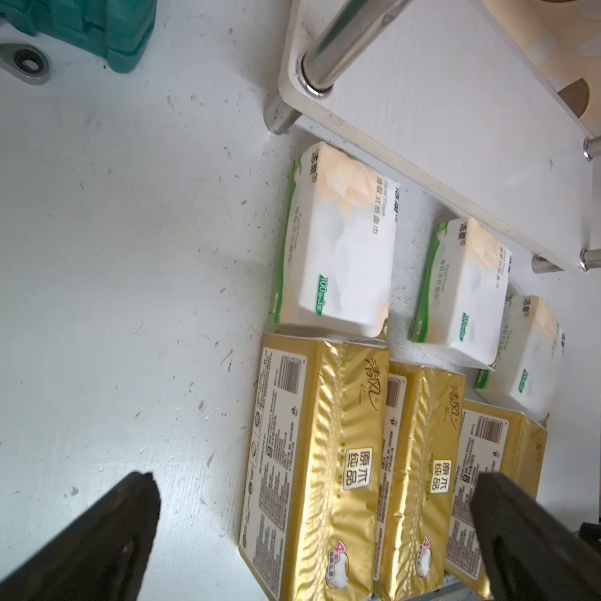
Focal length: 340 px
Input: Distance between end-effector fingertips and the wrench @ (22,59)? Roughly is fine.
Output: The gap is 28 cm.
Input: How should the jaws travel relative to themselves to get to the green tool case @ (109,28)? Roughly is fine.
Output: To get to the green tool case @ (109,28): 12 cm to the left, 13 cm up and 17 cm forward.
